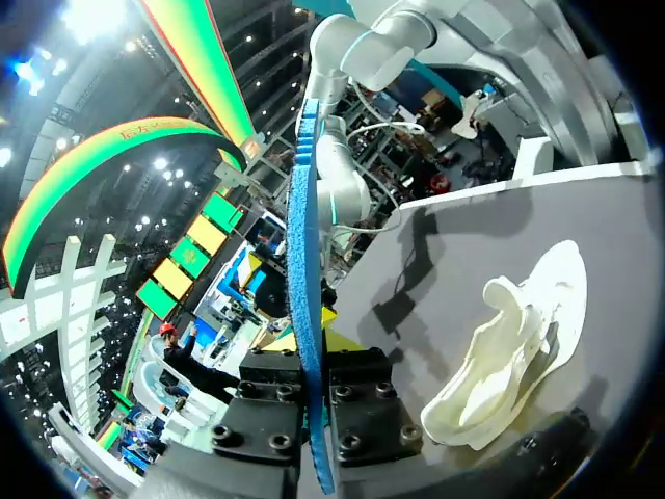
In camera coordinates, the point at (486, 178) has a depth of 151.0cm.
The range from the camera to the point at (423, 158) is 256.2cm.
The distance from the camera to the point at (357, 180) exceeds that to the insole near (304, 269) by 38.1cm.
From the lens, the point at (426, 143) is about 295.5cm away.
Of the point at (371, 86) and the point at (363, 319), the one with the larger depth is the point at (363, 319).
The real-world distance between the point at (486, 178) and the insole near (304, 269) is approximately 215.2cm.
